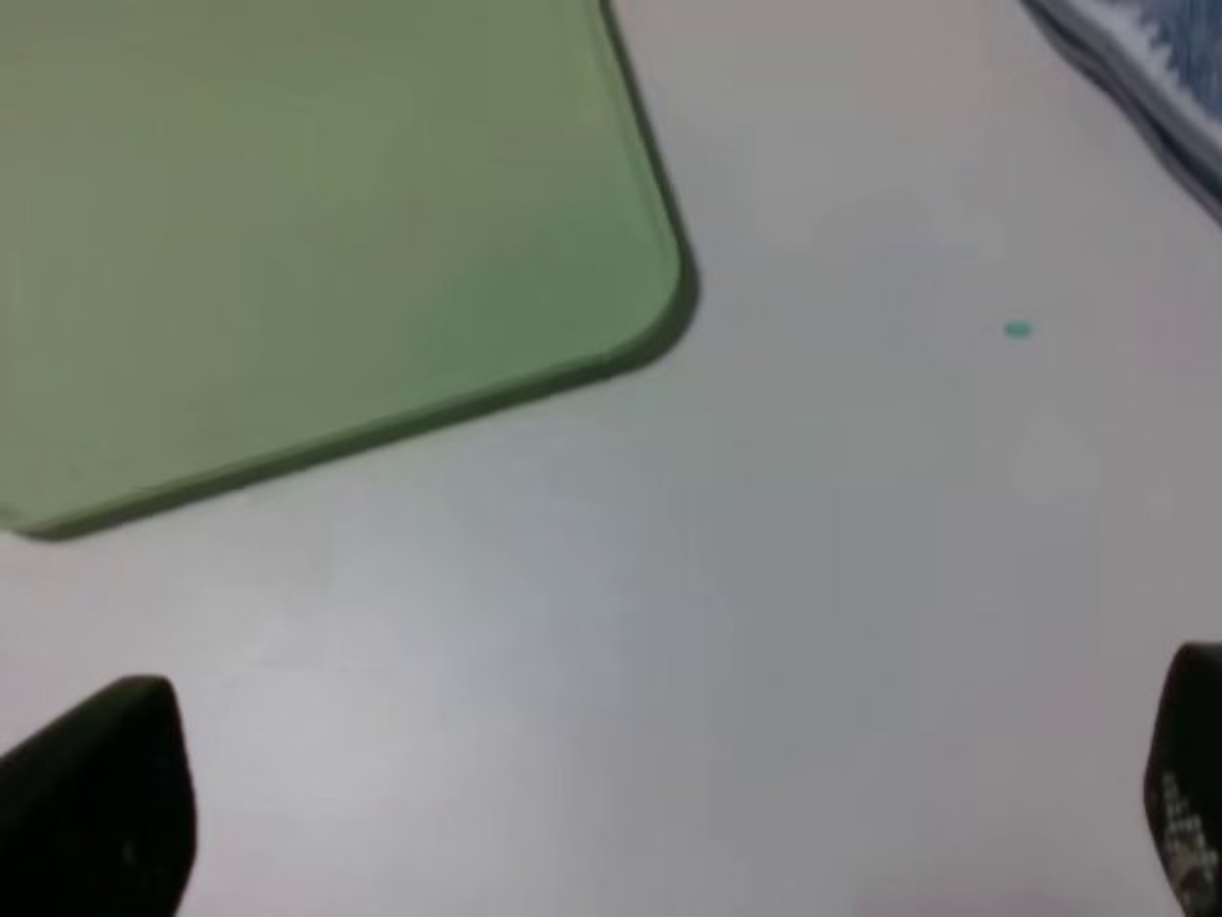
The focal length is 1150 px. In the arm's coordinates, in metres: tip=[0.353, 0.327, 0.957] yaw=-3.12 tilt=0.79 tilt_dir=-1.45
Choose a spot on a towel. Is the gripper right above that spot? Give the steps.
Towel: pixel (1148, 50)
Going straight down, the gripper lands at: (708, 865)
Offset right in the picture: about 0.154 m
Offset up in the picture: about 0.253 m
Picture right, in the arm's axes = (cos(yaw), sin(yaw)) = (cos(-3.12), sin(-3.12)) = (-1.000, -0.022)
Picture up, in the arm's axes = (-sin(yaw), cos(yaw)) = (0.022, -1.000)
Move = offset right * picture right + offset up * picture up = 0.154 * (-1.000, -0.022) + 0.253 * (0.022, -1.000) = (-0.148, -0.256) m
Goal = tip + move = (0.353, 0.327) + (-0.148, -0.256) = (0.205, 0.071) m
Length of the move = sqrt((-0.148)^2 + (-0.256)^2) = 0.296 m
Lined up (within 0.02 m)? 0.296 >= 0.02, so no
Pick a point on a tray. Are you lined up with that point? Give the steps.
Tray: pixel (304, 209)
Going straight down, the gripper lands at: (708, 865)
Offset right in the picture: about -0.135 m
Offset up in the picture: about 0.220 m
Picture right, in the arm's axes = (cos(yaw), sin(yaw)) = (cos(-3.12), sin(-3.12)) = (-1.000, -0.022)
Picture up, in the arm's axes = (-sin(yaw), cos(yaw)) = (0.022, -1.000)
Move = offset right * picture right + offset up * picture up = -0.135 * (-1.000, -0.022) + 0.220 * (0.022, -1.000) = (0.140, -0.217) m
Goal = tip + move = (0.353, 0.327) + (0.140, -0.217) = (0.493, 0.110) m
Length of the move = sqrt(0.140^2 + (-0.217)^2) = 0.258 m
Lined up (within 0.02 m)? 0.258 >= 0.02, so no
